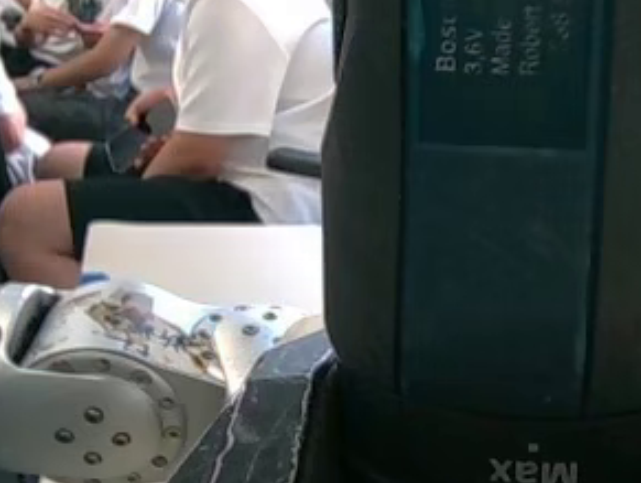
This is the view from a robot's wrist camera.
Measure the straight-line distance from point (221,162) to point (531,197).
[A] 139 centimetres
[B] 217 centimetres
[A] 139 centimetres
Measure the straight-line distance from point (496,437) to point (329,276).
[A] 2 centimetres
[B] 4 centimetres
[A] 2 centimetres
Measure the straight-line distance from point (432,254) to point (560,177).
1 centimetre
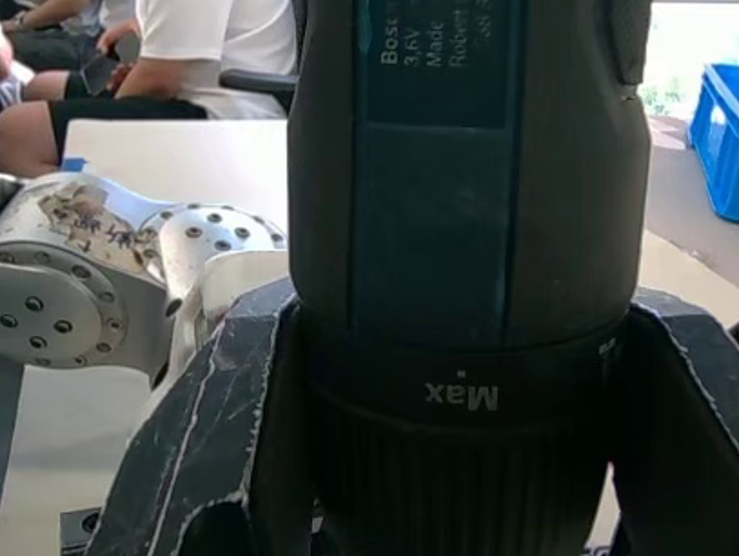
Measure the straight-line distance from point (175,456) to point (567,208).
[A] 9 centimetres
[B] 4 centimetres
[B] 4 centimetres
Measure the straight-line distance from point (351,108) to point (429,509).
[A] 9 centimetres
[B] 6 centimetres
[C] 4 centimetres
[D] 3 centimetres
[C] 4 centimetres
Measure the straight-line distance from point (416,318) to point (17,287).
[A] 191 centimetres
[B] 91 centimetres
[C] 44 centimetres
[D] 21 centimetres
[D] 21 centimetres
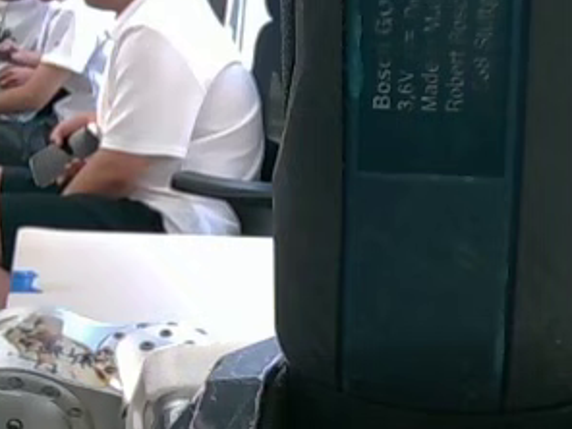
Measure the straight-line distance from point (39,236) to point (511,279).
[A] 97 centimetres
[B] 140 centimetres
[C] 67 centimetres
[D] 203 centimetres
[C] 67 centimetres
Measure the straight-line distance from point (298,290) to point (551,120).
3 centimetres
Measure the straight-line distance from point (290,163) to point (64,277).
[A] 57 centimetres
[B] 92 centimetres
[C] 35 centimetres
[A] 57 centimetres
